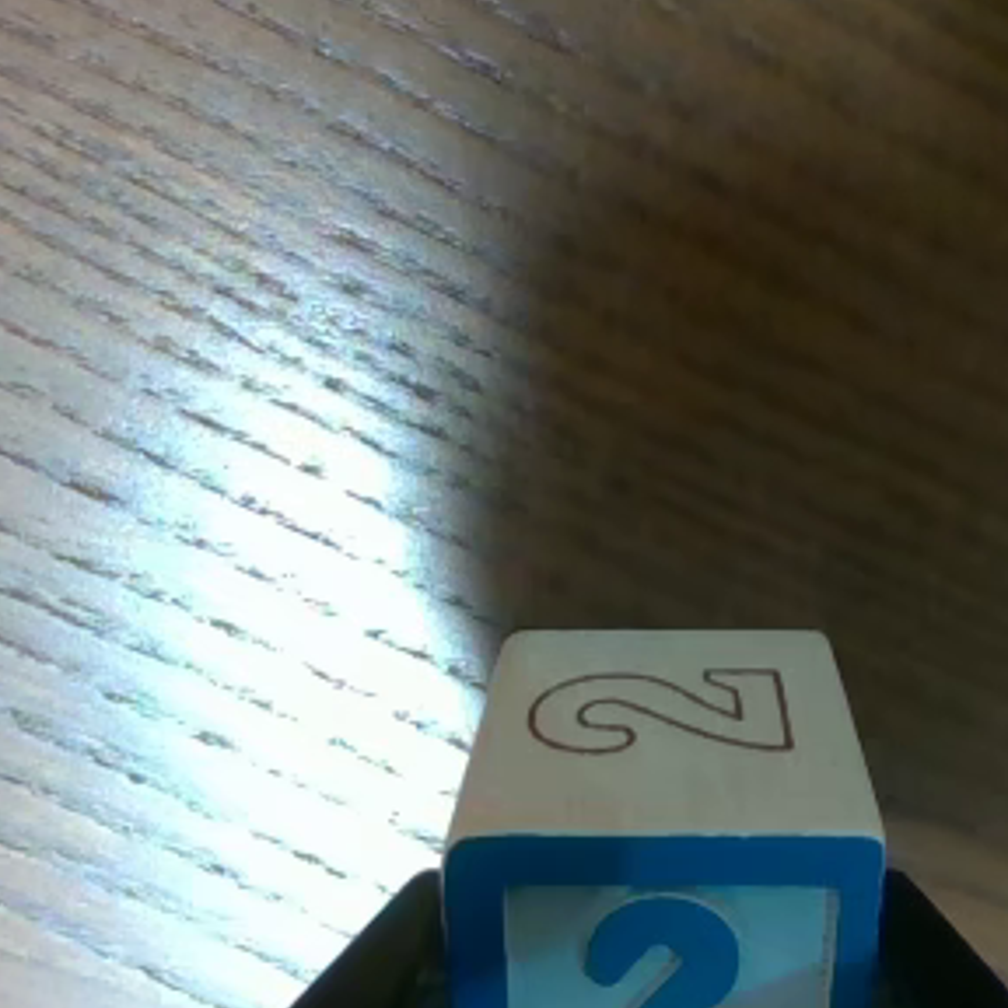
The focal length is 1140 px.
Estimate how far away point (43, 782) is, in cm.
11.2
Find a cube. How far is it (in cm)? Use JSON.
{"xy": [666, 859], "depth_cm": 7.5}
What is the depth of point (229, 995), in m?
0.121
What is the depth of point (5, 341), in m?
0.096
